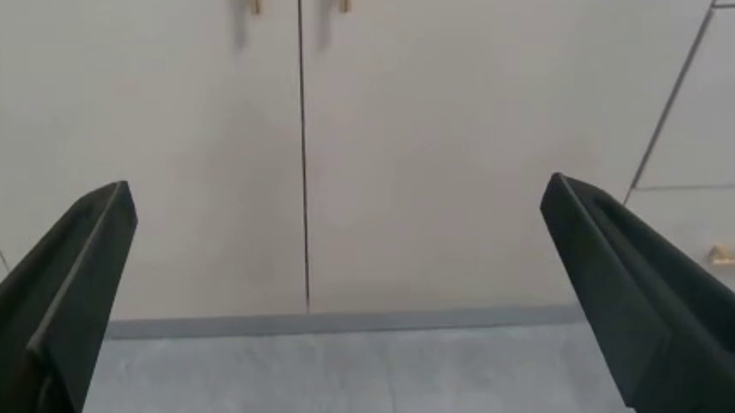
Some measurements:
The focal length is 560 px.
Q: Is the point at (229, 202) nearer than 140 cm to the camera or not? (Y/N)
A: Y.
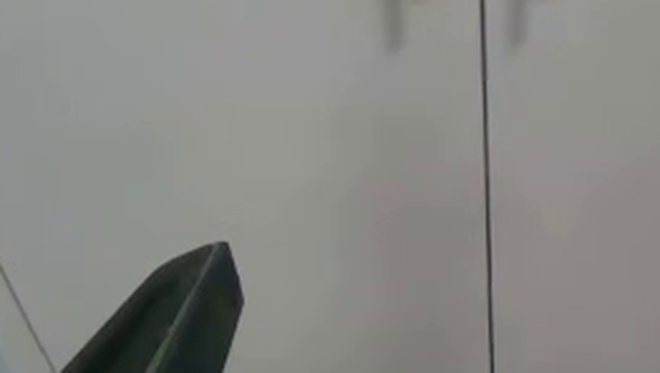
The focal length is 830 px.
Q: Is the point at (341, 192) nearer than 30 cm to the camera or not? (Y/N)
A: N.
